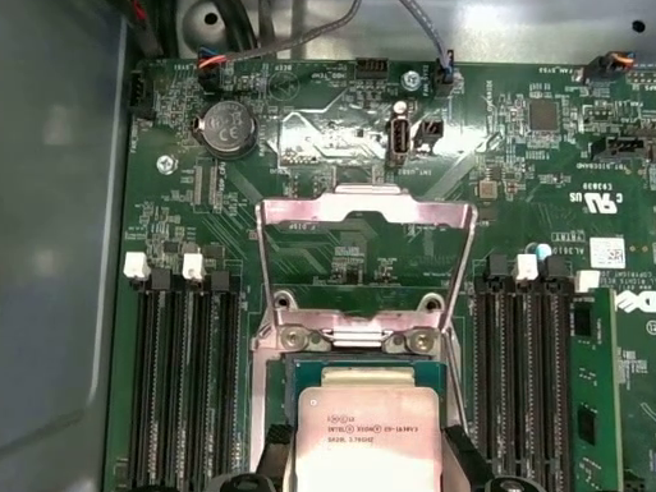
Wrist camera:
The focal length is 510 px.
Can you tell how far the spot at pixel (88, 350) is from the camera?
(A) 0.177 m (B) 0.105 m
A
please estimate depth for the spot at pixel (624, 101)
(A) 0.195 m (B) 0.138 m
A
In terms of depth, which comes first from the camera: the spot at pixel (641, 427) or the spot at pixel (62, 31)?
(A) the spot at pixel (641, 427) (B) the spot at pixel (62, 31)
B
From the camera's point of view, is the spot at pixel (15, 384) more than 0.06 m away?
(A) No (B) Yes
B
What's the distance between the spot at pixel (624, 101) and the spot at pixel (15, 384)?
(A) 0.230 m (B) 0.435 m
A
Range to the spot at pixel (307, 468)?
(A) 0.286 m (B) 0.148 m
B
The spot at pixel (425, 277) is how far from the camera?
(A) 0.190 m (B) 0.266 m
A
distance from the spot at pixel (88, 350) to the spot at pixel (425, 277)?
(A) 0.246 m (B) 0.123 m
B
